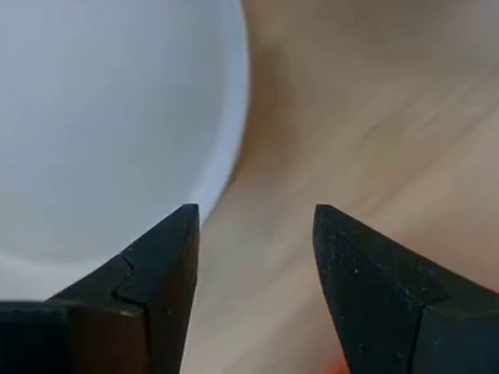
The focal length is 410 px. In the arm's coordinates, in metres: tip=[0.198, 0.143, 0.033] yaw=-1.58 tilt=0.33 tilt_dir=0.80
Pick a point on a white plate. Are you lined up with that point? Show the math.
White plate: pixel (35, 44)
Going straight down, the gripper lands at: (280, 189)
Offset right in the picture ~ -0.103 m
Offset up in the picture ~ 0.057 m
Picture right, in the arm's axes = (cos(yaw), sin(yaw)) = (cos(-1.58), sin(-1.58)) = (-0.009, -1.000)
Picture up, in the arm's axes = (-sin(yaw), cos(yaw)) = (1.000, -0.009)
Move = offset right * picture right + offset up * picture up = -0.103 * (-0.009, -1.000) + 0.057 * (1.000, -0.009) = (0.058, 0.102) m
New position = tip + move = (0.198, 0.143) + (0.058, 0.102) = (0.256, 0.245) m
Distance to move = sqrt(0.058**2 + 0.102**2) = 0.117 m
Lined up (within 0.02 m)? 0.117 >= 0.02, so no
